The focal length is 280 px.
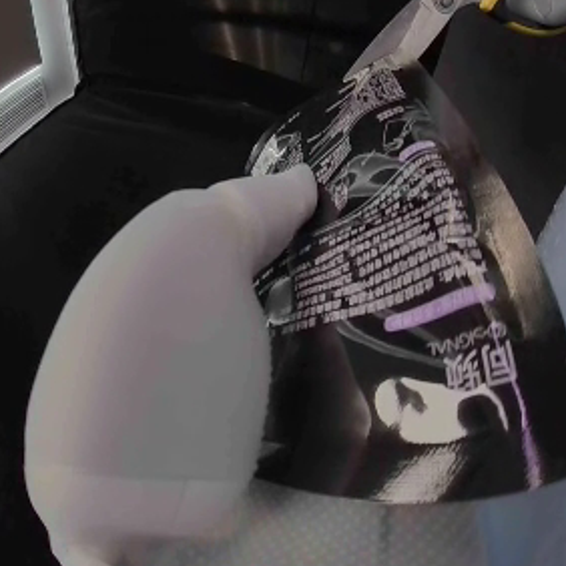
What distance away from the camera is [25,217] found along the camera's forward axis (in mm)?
635

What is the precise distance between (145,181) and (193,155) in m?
0.202

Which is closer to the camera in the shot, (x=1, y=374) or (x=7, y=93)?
(x=1, y=374)

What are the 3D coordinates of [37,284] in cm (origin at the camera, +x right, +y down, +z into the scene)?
(-67.4, 2.1, 55.8)

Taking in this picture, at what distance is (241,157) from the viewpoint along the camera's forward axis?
0.956m

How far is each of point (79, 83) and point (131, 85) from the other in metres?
0.326

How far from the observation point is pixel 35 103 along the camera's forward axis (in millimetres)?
793

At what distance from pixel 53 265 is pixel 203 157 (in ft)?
1.973

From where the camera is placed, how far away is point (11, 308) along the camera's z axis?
19.77 inches

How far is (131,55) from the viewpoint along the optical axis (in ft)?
3.011

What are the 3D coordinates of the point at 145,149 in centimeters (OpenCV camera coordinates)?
(-52.1, -40.8, 90.1)

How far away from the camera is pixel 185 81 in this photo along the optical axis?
996 mm

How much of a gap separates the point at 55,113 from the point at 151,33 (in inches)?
23.54

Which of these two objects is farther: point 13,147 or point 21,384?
point 13,147

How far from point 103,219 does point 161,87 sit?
64.3cm

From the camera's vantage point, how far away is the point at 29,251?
590mm

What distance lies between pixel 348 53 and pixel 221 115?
1.805ft

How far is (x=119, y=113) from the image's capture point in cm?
98.3

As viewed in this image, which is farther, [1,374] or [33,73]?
[33,73]

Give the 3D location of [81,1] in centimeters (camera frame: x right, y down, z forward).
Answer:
(-86.3, -100.1, 71.8)

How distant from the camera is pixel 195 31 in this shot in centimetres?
84.0
